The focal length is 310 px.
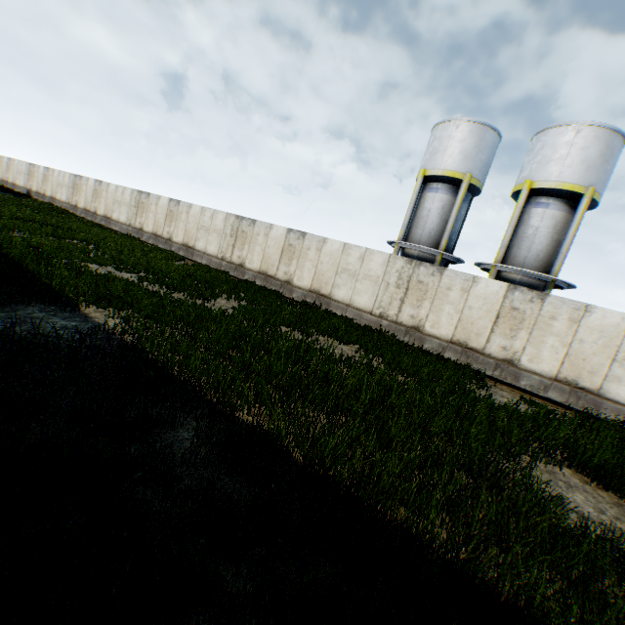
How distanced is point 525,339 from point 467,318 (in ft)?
7.00

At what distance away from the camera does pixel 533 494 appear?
4832 millimetres

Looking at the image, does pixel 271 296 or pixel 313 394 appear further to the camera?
pixel 271 296

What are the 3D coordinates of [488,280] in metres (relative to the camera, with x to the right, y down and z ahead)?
(7.03, -1.27, 12.46)

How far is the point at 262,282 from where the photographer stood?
59.8 feet

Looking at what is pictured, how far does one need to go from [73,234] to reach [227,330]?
13.2 meters

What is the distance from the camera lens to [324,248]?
16.2m

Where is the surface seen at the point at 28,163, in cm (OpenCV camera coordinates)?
(-3203, -1681, 3528)

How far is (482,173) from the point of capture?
18.7 metres

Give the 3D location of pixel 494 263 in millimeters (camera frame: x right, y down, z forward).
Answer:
(10227, -2769, 17547)

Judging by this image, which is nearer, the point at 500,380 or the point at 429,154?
the point at 500,380

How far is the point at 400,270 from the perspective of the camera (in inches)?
560

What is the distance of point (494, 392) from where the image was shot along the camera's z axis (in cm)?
1077

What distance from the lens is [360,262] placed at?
49.9 ft

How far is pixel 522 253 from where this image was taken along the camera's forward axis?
55.9 feet

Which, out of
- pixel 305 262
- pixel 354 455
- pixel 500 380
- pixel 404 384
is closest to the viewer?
pixel 354 455

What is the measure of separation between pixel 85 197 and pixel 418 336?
31871mm

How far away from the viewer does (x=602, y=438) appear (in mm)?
7684

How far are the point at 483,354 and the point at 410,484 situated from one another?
10.5 meters

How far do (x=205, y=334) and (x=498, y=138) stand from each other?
20772mm

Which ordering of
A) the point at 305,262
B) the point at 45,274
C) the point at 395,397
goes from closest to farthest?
the point at 395,397, the point at 45,274, the point at 305,262

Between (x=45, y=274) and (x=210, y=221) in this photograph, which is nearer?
(x=45, y=274)

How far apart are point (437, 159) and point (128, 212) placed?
2338 cm
